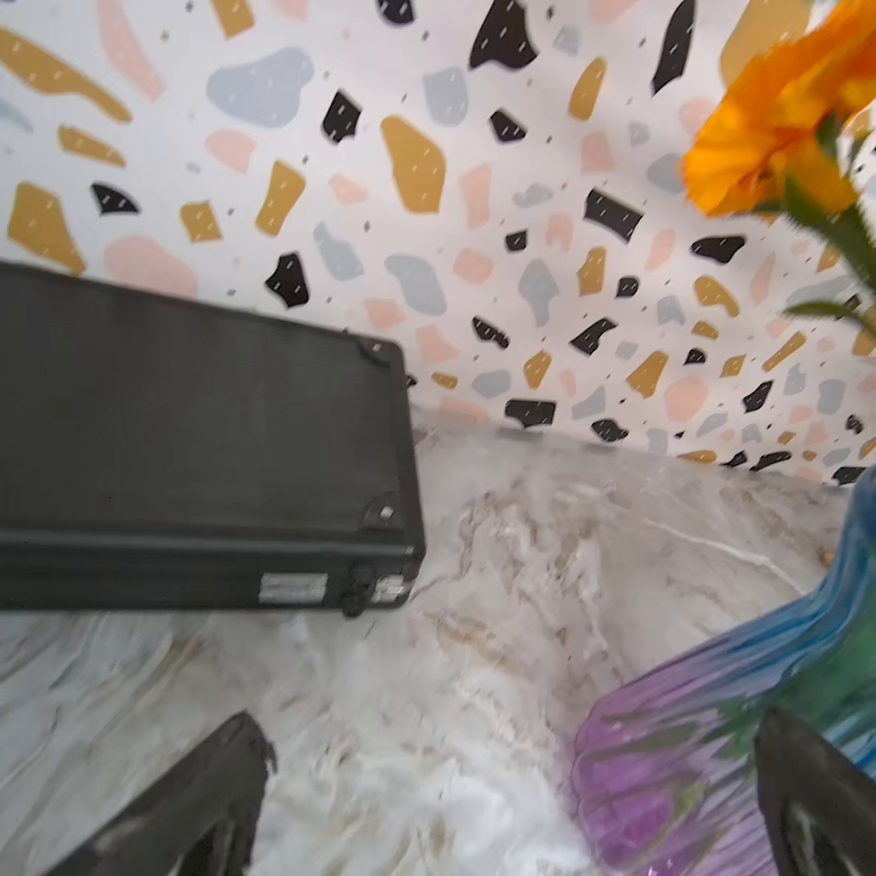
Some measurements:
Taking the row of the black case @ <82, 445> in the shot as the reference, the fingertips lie below it.
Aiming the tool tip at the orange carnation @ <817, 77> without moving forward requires 0.081 m to the right and 0.113 m up.
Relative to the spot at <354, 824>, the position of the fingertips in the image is higher.
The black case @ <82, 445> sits 0.268 m from the gripper's fingertips.
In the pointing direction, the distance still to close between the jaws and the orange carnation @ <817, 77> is 0.095 m.
